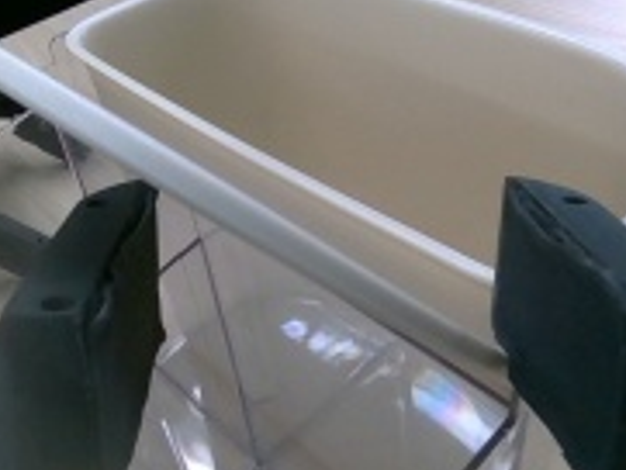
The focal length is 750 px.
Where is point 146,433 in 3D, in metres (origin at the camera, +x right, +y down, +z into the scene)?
(-0.060, 0.071, 0.270)

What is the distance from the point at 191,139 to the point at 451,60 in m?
0.076

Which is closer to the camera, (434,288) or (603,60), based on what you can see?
(434,288)

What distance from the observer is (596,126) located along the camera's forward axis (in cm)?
17.4

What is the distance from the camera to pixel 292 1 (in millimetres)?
231

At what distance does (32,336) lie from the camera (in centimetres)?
7.0

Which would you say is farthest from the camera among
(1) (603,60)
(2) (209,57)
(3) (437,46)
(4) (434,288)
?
(2) (209,57)

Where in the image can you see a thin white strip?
[105,139]

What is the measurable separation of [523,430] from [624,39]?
0.379 m

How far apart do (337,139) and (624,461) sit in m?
0.180

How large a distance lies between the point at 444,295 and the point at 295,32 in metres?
0.130

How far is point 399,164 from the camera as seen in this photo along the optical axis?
9.21 inches

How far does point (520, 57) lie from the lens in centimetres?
18.5

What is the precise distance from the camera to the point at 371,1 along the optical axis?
0.213 m

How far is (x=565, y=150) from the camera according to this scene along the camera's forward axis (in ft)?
0.610

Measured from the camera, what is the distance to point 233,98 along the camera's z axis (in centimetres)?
24.9

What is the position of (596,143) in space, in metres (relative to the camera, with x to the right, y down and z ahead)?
(0.065, -0.021, 0.176)

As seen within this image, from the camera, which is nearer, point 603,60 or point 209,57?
point 603,60
